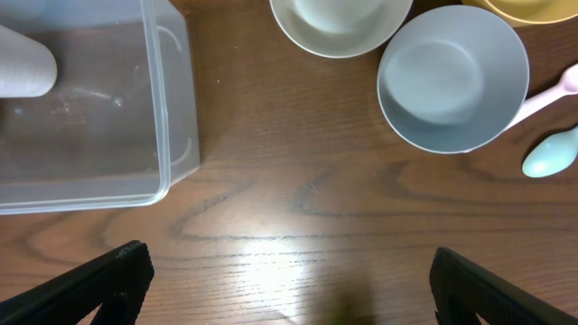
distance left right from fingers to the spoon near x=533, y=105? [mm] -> 228mm to the right
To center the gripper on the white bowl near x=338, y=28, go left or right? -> right
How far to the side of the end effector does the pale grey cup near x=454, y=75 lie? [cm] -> 16.1cm to the right
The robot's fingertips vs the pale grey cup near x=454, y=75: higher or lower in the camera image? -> lower
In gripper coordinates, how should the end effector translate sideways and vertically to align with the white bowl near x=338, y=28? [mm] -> 49mm to the right; 71mm up
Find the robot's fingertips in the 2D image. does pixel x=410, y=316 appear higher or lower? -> lower
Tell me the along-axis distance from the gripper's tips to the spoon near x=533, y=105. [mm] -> about 196mm
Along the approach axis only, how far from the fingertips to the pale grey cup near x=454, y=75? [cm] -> about 21.9cm
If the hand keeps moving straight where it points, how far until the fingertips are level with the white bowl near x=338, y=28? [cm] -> about 24.2cm
